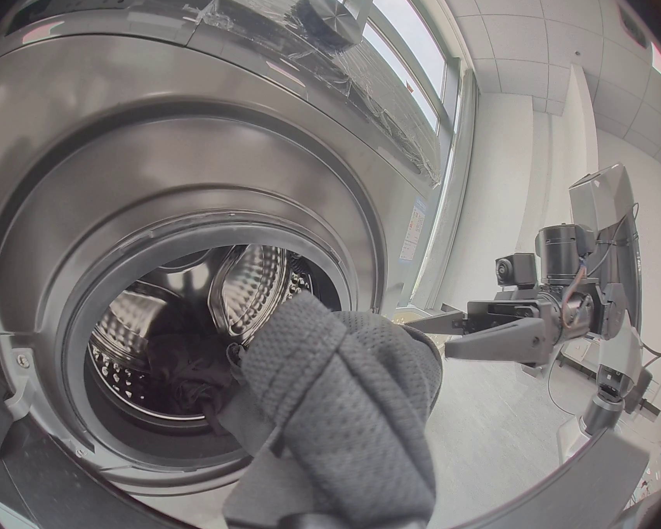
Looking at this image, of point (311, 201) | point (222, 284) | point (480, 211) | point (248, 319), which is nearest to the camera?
point (311, 201)

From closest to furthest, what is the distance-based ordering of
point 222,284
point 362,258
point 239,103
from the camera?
point 239,103 < point 362,258 < point 222,284

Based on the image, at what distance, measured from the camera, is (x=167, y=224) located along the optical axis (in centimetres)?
9.6

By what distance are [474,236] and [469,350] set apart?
94.22 inches

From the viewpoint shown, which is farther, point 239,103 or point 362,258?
point 362,258

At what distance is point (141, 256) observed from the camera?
0.286 ft

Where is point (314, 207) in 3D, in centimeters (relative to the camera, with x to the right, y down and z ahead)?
(-1.4, -5.1, 17.6)

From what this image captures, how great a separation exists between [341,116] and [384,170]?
83 millimetres

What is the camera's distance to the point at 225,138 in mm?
106

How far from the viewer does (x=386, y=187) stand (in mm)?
224

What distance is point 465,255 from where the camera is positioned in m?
2.009

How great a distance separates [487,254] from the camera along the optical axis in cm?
185.9

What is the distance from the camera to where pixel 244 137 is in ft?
0.373

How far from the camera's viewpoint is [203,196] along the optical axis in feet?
0.362

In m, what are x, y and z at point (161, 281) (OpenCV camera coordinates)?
(-0.322, 0.028, 0.310)

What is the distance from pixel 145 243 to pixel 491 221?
8.365 feet

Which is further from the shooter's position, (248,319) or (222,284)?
(248,319)

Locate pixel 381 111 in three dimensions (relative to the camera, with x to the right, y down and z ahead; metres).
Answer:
(0.051, -0.151, 0.169)

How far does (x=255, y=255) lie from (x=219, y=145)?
0.401 metres

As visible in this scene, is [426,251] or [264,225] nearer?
[264,225]

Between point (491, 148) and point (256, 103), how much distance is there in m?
2.714

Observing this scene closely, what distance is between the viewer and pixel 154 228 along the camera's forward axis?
91 mm

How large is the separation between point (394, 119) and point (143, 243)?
24.6 cm
